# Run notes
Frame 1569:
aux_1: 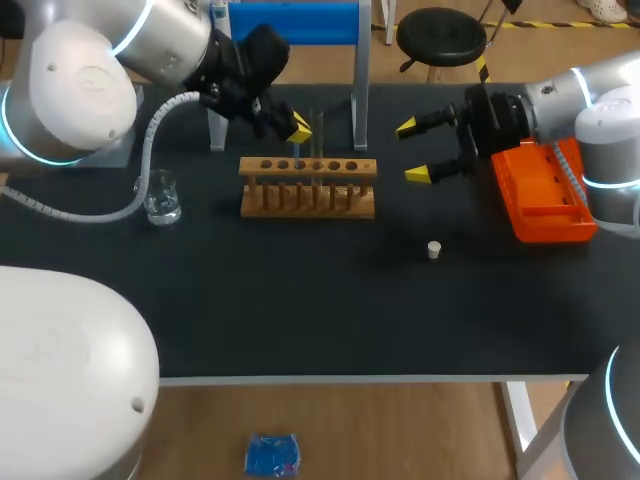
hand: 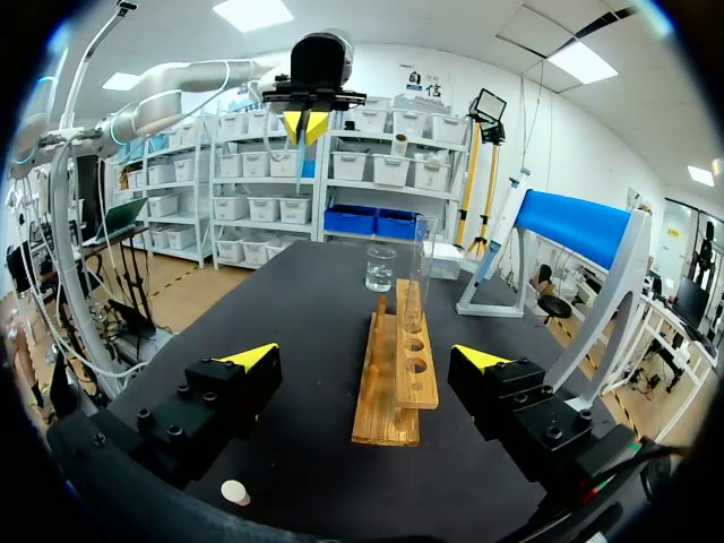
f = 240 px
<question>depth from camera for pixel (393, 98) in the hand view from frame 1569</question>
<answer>Pixel (393, 98) in the hand view from frame 1569 lies at roughly 78.2in from the camera.</answer>
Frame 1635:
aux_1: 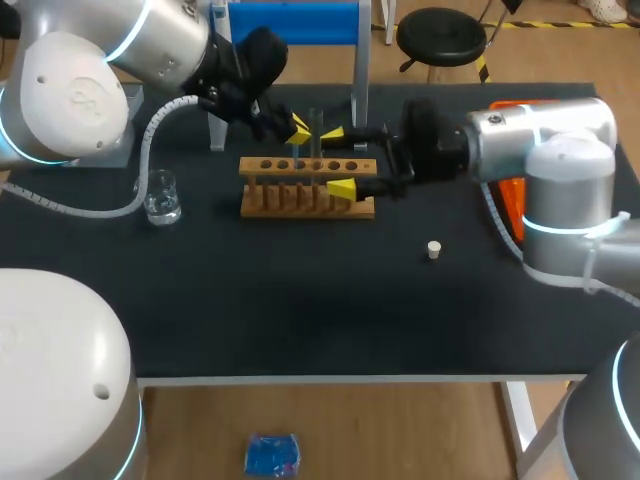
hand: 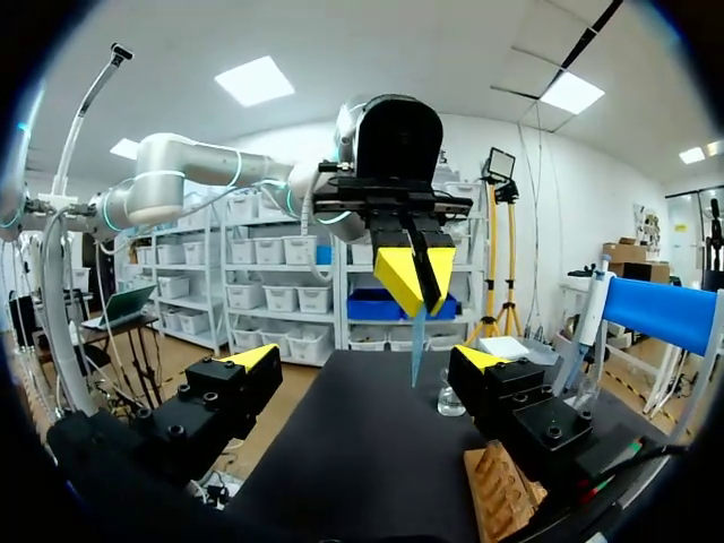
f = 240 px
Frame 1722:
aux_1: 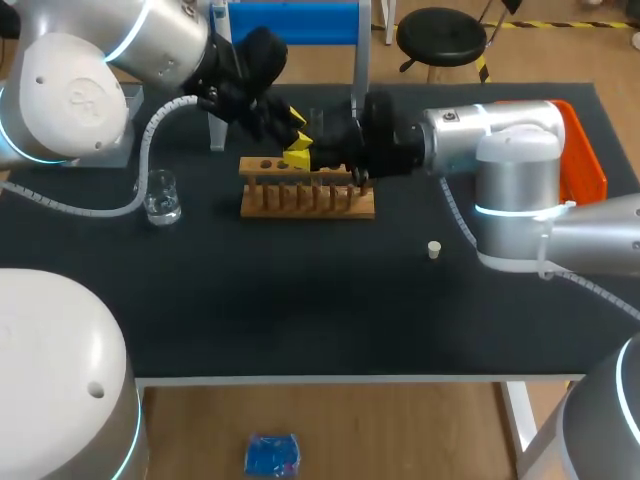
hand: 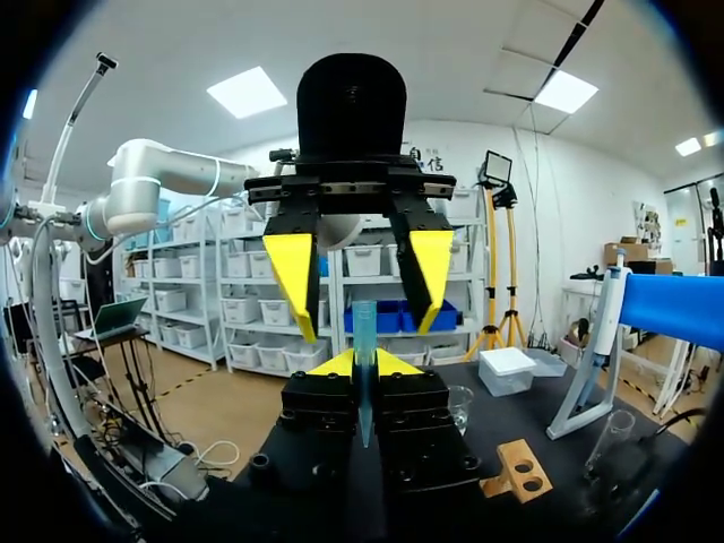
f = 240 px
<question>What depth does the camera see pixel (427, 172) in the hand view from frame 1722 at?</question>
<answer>The z-distance from the camera to pixel (427, 172) in the hand view from frame 1722 is 88.4in.</answer>
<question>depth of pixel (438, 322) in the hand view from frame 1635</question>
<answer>Pixel (438, 322) in the hand view from frame 1635 sits 70.3in from the camera.</answer>
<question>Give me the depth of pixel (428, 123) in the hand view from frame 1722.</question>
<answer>The distance between the camera and pixel (428, 123) in the hand view from frame 1722 comes out to 88.0in.</answer>
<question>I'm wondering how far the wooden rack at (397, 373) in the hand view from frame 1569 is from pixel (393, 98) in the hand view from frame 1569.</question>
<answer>The vector from pixel (393, 98) in the hand view from frame 1569 to the wooden rack at (397, 373) in the hand view from frame 1569 has a length of 99.9in.</answer>
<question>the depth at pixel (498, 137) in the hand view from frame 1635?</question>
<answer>Pixel (498, 137) in the hand view from frame 1635 sits 83.7in from the camera.</answer>
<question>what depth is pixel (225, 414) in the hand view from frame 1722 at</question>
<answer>The camera depth at pixel (225, 414) in the hand view from frame 1722 is 49.5in.</answer>
